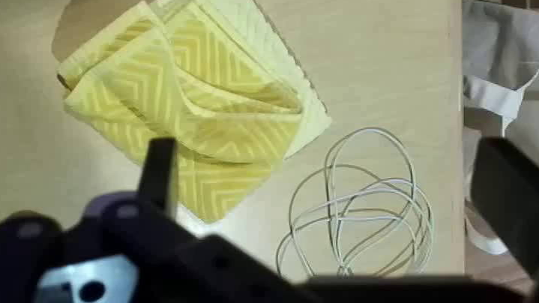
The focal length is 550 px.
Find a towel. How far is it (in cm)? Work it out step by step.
Location: (187, 73)
Edge pixels: (127, 10), (259, 184)
Apparent size = √((259 - 127)² + (184 - 10)²) = 218 px
Actual size ≈ 21.1 cm
Depth = focal length · actual size / apparent size = 550 · 21.1 / 218 = 53.2 cm
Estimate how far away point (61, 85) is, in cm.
53.1
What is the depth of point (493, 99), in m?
0.62
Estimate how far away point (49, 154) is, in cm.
54.5
